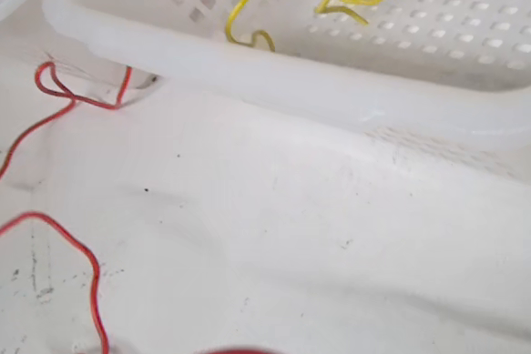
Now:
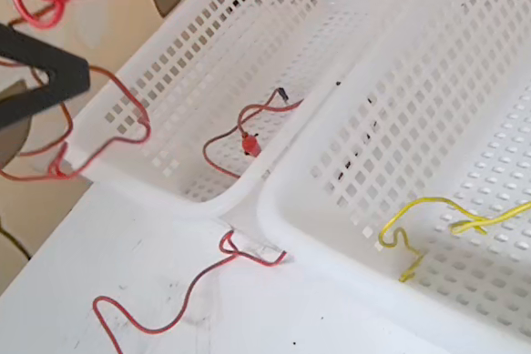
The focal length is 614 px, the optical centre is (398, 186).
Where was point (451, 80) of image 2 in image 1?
out of view
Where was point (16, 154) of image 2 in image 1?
out of view
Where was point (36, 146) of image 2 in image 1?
out of view
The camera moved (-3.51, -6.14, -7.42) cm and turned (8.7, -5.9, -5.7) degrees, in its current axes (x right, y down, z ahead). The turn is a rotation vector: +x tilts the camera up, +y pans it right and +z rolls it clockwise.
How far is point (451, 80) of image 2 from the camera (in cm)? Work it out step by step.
Same point in image 1: out of view, so can't triangulate
Estimated depth ~ 45.4 cm
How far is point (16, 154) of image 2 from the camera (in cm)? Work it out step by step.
Same point in image 1: out of view, so can't triangulate
Estimated depth ~ 68.9 cm
